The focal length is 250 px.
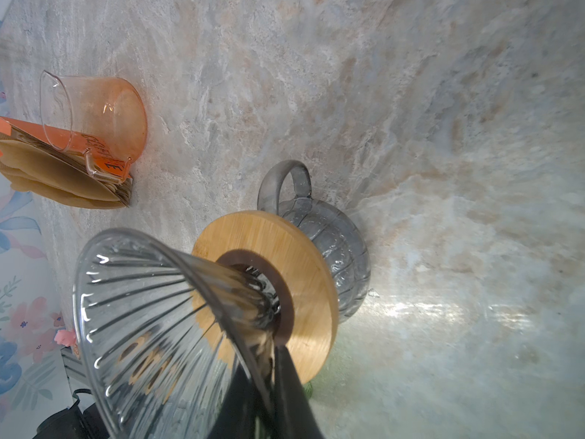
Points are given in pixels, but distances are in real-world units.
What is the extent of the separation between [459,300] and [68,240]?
648 mm

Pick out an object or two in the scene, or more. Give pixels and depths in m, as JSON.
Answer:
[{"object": "orange pack", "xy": [19, 127], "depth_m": 0.264}, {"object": "jug", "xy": [110, 110], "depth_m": 0.332}]

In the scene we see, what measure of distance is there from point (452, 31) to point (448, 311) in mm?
183

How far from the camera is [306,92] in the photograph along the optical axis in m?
0.218

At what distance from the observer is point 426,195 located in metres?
0.195

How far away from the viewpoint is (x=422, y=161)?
192 mm

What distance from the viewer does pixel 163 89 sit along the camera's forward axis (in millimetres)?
287

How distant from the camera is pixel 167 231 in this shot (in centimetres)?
32.7

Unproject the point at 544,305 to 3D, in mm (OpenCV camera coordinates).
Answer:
(161, 52, 179)

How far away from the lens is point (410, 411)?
8.93 inches

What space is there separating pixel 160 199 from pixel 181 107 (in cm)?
12.0

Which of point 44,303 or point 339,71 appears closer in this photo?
point 339,71

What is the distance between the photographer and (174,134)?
0.292m

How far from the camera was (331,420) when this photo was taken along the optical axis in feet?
0.859

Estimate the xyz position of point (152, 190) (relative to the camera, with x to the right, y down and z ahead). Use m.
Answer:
(-0.198, -0.038, 0.327)

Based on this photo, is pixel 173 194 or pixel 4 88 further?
pixel 4 88

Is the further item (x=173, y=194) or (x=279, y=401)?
(x=173, y=194)

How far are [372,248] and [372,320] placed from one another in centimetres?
6.2
